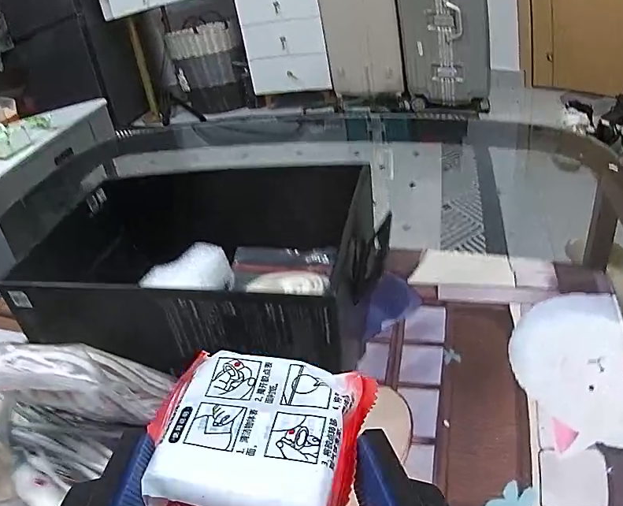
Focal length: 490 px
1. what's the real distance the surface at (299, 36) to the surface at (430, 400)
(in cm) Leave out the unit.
190.5
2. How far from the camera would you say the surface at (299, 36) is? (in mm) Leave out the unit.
1858
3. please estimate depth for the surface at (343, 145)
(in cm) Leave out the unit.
55.9
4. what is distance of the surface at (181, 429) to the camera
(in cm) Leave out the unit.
11.2
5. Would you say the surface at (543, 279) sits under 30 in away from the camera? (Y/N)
Y.
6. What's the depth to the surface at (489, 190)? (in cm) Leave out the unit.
43.2
